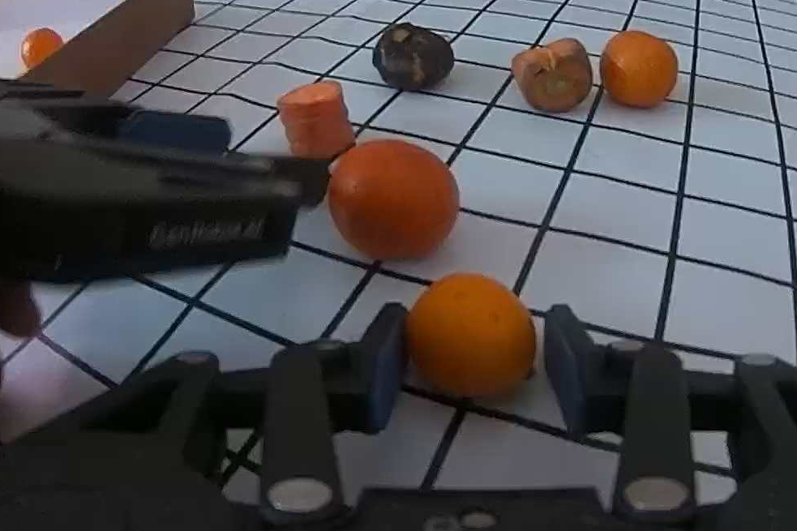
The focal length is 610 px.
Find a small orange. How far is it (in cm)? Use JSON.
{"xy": [469, 333], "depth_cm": 12.8}
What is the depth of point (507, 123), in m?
0.276
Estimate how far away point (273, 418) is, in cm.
7.1
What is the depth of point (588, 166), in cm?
24.8
